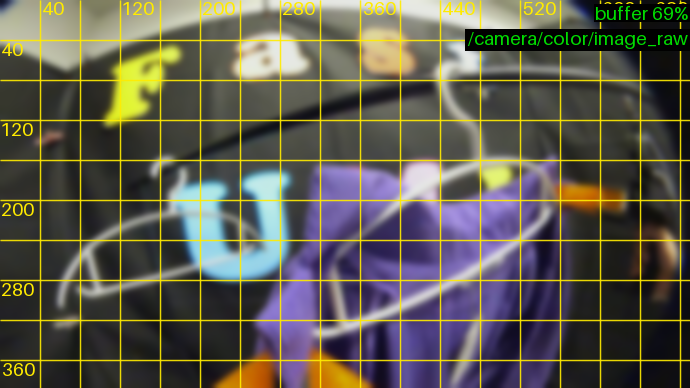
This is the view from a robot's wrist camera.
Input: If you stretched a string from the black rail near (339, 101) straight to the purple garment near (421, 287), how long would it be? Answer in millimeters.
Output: 179
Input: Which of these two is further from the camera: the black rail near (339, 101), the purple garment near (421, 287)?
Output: black rail
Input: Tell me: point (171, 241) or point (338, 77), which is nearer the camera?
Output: point (171, 241)
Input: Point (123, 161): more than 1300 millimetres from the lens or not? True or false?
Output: False
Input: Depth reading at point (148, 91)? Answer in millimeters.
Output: 613
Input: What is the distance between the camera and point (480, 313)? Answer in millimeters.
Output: 191
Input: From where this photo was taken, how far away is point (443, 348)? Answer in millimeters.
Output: 166
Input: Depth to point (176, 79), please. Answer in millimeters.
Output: 639
